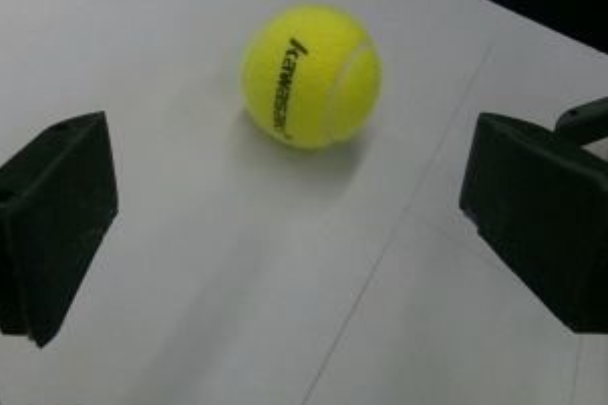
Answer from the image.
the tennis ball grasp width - 6.2 centimeters
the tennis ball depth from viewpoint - 18.1 centimeters
